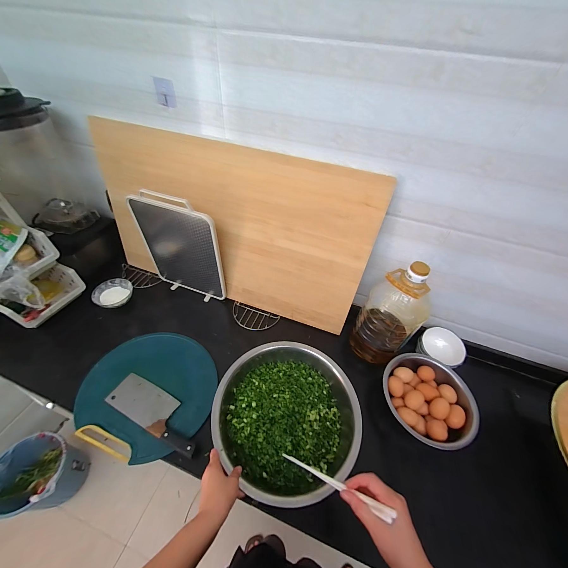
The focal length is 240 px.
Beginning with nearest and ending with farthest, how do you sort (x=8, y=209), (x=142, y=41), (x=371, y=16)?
(x=371, y=16)
(x=142, y=41)
(x=8, y=209)

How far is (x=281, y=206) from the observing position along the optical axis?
650 mm

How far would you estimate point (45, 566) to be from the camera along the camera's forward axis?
916mm

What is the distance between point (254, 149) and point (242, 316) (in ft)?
1.733

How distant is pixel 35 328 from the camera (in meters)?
0.751

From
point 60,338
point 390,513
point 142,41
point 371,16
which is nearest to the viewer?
point 390,513

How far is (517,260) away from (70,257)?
130.3 cm

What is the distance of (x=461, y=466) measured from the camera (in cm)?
58.0

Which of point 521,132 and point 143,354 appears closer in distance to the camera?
point 521,132

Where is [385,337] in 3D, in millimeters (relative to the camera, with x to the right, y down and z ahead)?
(291, 153, 695)

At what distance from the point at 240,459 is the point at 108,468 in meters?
1.026

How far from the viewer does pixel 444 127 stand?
0.470 m

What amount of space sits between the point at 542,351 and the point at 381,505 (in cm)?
78.2

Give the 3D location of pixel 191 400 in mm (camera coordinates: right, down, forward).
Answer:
(-257, 324, 675)

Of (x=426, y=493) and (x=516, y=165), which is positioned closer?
(x=516, y=165)

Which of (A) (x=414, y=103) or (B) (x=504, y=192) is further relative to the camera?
(B) (x=504, y=192)

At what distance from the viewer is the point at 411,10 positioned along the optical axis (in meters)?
0.387

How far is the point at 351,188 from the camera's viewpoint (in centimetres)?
57.6

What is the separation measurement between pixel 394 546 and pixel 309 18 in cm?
84.1

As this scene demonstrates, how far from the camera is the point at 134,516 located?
1.041 meters

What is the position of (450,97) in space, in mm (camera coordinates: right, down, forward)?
(301, -335, 438)

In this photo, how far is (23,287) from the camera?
2.141 feet

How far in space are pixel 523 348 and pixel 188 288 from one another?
115.6 cm
